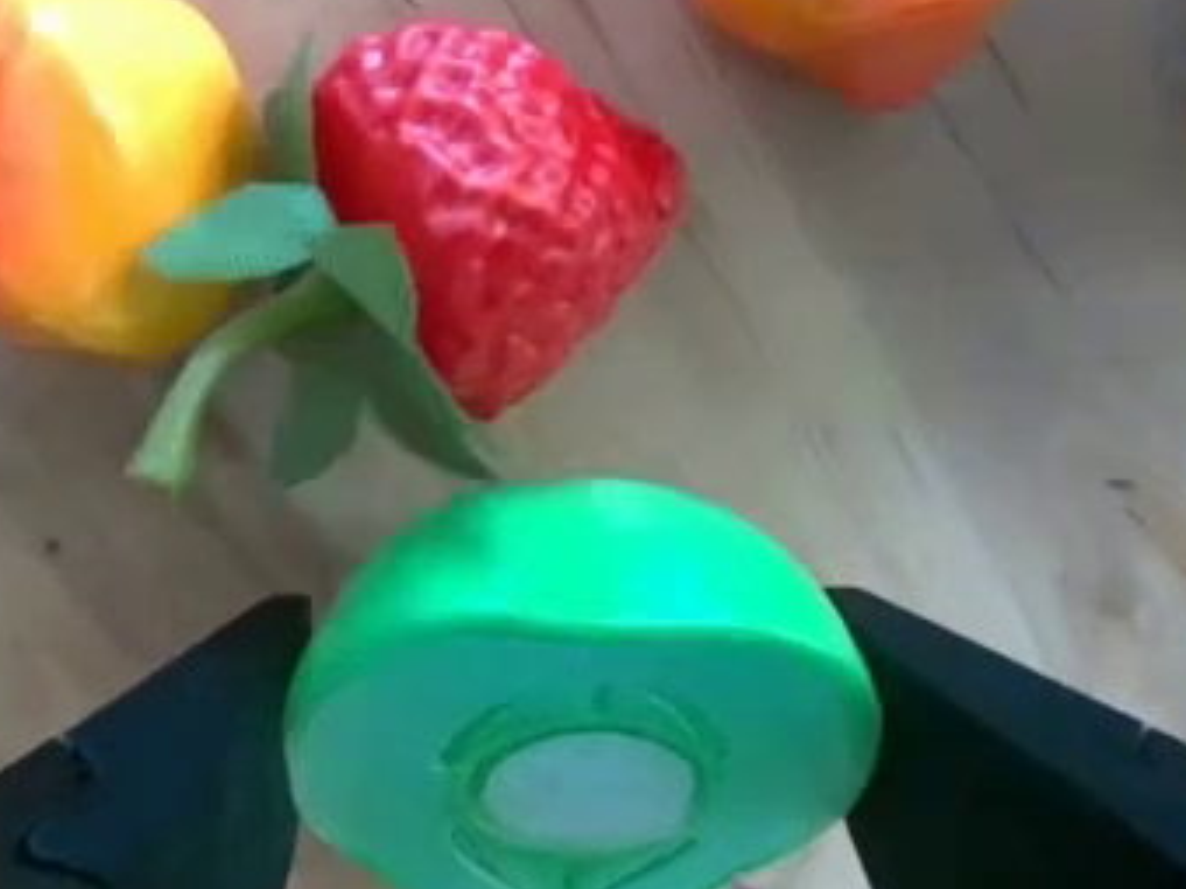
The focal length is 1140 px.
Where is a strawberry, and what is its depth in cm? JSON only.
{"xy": [456, 222], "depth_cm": 8.1}
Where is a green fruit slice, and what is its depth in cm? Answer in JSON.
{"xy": [586, 701], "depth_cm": 8.5}
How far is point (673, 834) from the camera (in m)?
0.095
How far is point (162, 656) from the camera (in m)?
0.123
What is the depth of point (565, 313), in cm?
8.7
